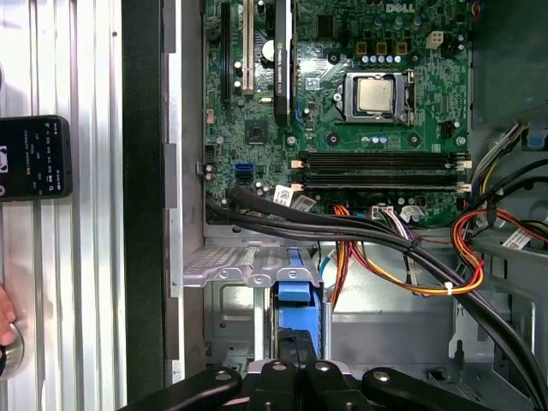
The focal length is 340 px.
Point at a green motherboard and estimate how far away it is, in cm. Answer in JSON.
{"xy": [366, 130], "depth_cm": 31.2}
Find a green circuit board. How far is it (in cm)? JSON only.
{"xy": [372, 36], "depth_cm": 30.9}
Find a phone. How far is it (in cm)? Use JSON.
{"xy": [35, 143], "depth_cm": 32.1}
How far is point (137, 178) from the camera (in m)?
0.160
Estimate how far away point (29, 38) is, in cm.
33.0
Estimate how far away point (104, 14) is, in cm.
33.0
